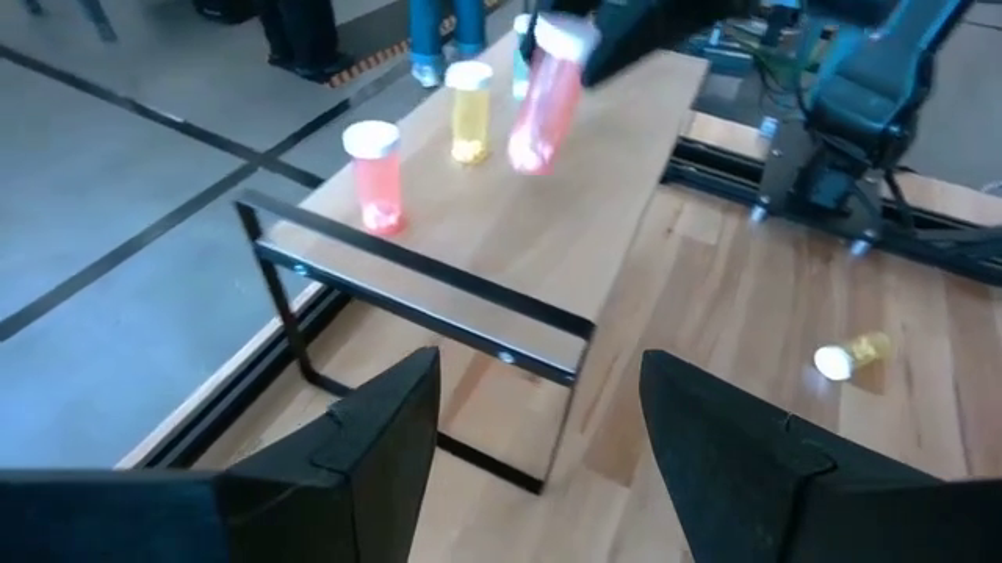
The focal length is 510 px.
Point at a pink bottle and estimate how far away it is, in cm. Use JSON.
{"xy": [565, 32], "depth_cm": 19.8}
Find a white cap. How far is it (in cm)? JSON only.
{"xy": [370, 138], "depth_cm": 26.3}
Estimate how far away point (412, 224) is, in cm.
31.0
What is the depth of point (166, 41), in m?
2.576
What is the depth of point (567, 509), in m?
0.344
